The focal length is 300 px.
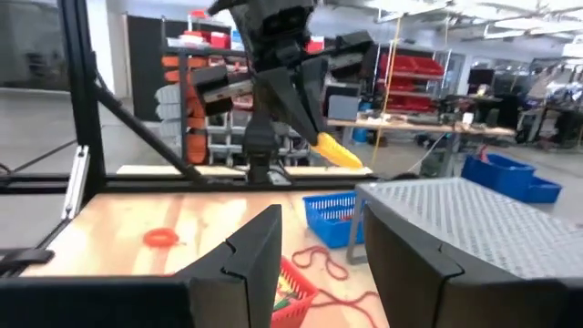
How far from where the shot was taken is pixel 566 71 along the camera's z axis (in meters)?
4.225

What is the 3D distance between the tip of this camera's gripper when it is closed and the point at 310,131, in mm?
165

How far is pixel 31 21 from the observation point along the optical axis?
12.821 feet

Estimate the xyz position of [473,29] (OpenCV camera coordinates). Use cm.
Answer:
(280.8, -211.2, 455.3)

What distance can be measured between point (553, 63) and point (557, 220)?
5504mm

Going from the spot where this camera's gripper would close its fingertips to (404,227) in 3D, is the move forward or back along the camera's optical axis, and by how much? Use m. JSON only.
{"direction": "back", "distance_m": 0.026}

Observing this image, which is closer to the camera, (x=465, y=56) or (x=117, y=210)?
(x=117, y=210)

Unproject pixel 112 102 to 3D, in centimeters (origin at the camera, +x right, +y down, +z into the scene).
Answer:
(-36.2, -12.6, 58.8)

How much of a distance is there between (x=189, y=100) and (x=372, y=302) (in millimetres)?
2461

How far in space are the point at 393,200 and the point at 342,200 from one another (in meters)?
0.221

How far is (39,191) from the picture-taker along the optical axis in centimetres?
60.5

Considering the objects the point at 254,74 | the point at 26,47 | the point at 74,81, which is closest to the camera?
the point at 254,74

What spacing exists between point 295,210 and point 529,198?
3.283 m

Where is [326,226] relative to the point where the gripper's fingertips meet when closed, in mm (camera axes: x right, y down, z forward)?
(47, 87, 399)

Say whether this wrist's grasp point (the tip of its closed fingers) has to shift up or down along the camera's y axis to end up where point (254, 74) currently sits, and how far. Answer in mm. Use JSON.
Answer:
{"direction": "up", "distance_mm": 103}

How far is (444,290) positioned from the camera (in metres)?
0.058

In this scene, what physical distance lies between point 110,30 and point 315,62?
4.745m

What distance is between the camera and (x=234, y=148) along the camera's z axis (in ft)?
7.428

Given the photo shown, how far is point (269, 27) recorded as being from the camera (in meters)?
0.261

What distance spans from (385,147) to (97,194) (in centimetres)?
410.1

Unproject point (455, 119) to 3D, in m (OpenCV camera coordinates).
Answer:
(1.563, -0.435, 2.815)

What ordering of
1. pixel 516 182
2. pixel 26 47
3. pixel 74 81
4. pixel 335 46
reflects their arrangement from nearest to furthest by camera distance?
pixel 335 46
pixel 74 81
pixel 516 182
pixel 26 47

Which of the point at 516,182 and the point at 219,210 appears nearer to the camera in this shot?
the point at 219,210

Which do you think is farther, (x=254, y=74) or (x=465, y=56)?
(x=465, y=56)

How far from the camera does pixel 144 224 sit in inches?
21.31

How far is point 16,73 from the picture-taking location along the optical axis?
4.055 metres

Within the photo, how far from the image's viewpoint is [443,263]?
0.063 m
